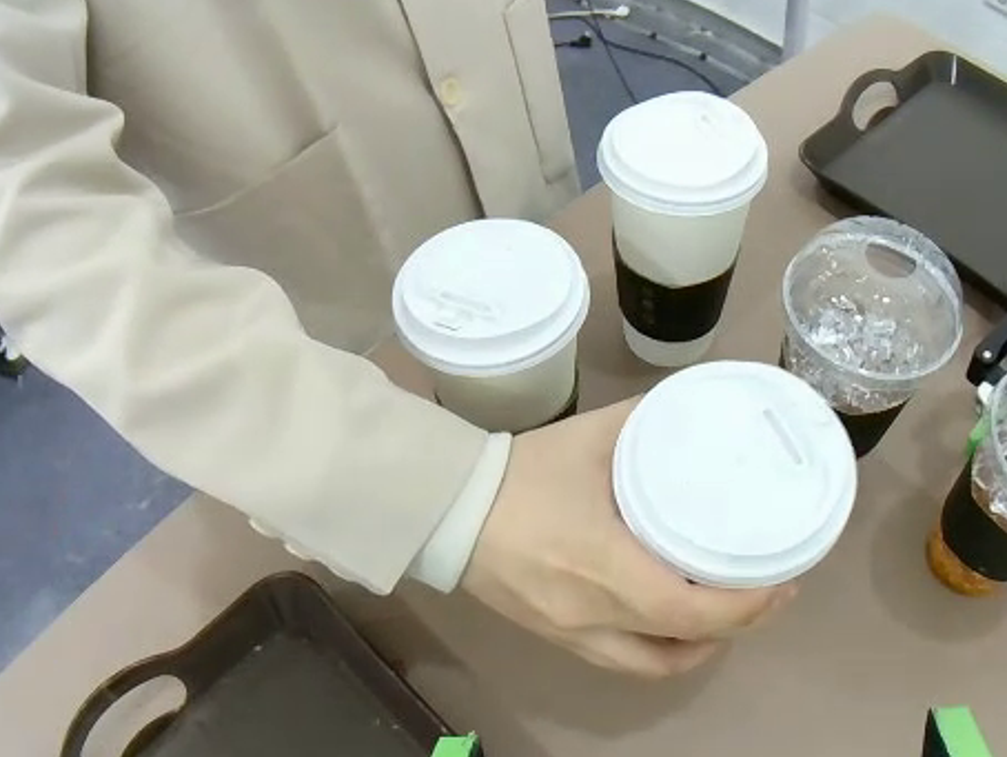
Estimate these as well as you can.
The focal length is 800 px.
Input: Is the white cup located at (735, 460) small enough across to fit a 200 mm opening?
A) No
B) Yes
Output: B
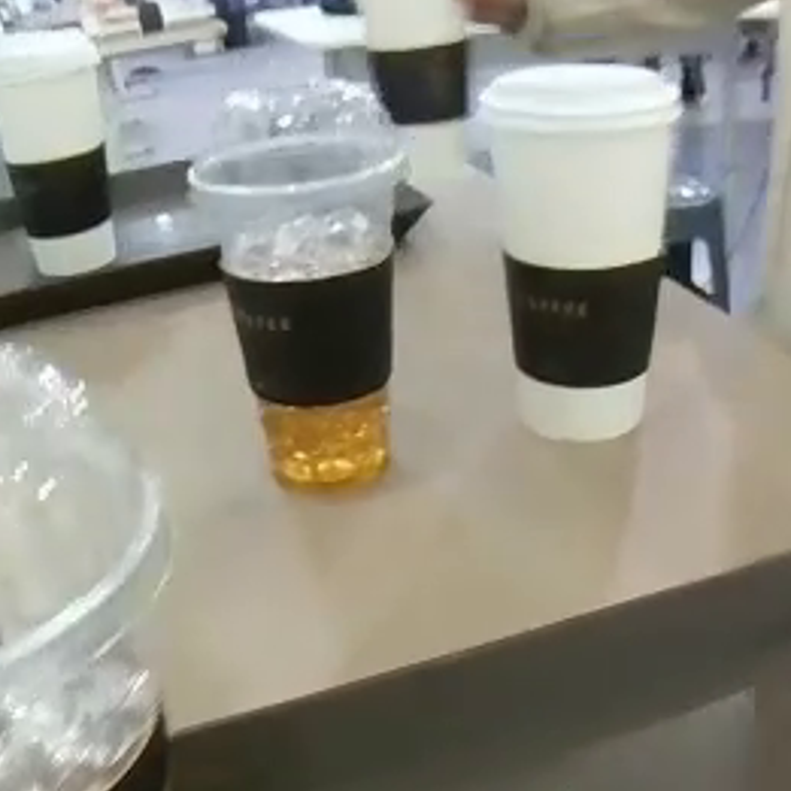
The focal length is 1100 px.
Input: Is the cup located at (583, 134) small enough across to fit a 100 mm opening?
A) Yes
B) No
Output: A
